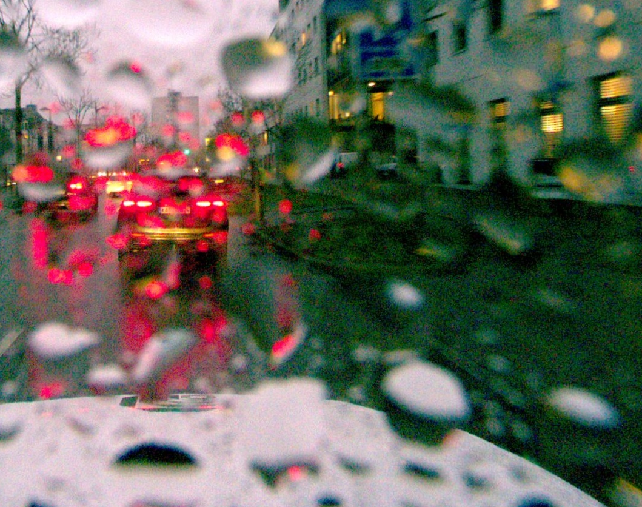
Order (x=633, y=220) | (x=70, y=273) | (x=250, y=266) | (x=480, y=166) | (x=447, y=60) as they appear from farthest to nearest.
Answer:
(x=447, y=60), (x=480, y=166), (x=633, y=220), (x=250, y=266), (x=70, y=273)

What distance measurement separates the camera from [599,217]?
1382 centimetres

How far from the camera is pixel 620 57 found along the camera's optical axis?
1610 centimetres

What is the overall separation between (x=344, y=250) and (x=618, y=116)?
10.5 metres

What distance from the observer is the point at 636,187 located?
1619cm

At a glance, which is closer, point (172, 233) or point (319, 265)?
point (172, 233)

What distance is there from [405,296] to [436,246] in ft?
9.18

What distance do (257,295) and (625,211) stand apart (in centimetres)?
933

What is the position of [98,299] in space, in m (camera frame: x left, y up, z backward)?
(3.33, -0.73, -8.45)

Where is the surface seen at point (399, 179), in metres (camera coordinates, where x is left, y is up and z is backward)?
(-3.94, 4.08, -34.62)

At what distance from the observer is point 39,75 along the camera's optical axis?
24.8 metres

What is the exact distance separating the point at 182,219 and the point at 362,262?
2.77 metres

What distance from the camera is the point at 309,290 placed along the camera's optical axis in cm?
798

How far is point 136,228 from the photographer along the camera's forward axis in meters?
8.64

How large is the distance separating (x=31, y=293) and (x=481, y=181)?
755 inches

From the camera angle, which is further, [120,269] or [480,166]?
[480,166]

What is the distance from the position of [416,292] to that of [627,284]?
218cm

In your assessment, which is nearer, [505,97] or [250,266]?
[250,266]

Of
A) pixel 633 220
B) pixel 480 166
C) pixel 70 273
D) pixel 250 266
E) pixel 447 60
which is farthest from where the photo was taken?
pixel 447 60

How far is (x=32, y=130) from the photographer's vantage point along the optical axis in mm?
59658

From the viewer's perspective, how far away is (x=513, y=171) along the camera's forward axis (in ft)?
70.2

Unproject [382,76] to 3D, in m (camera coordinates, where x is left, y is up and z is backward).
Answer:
(-0.90, 2.79, -9.72)

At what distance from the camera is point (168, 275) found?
8.77 metres
